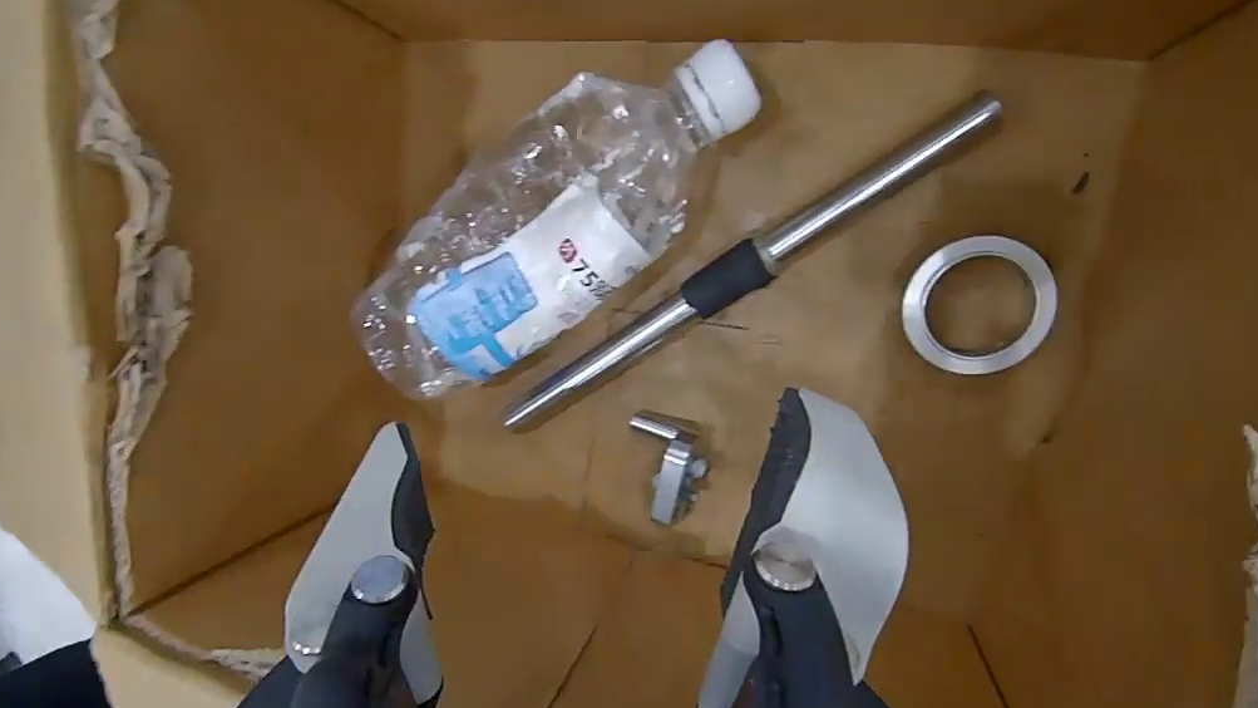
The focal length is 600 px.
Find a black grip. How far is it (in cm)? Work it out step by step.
Location: (736, 273)
Edge pixels: (691, 304), (760, 258)
Apparent span = √((760 - 691)² + (304 - 258)²) = 83 px
Physical span ≈ 3.2 cm
Depth = focal length · physical span / apparent span = 600 · 3.2 / 83 = 23.1 cm
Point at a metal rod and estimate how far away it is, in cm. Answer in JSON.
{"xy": [958, 129], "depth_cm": 19.9}
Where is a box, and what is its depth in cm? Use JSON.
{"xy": [228, 33], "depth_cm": 20.6}
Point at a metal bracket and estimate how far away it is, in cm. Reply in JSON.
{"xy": [686, 466], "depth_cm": 26.4}
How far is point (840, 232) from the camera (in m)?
0.232
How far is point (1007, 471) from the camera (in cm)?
22.7
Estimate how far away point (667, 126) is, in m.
0.216
